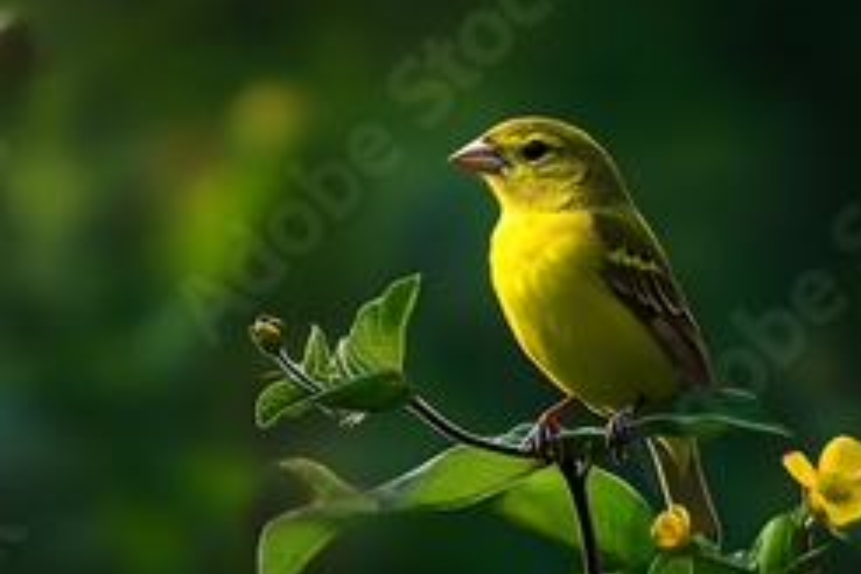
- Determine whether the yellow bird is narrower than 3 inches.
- yes
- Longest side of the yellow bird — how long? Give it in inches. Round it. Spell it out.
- five inches
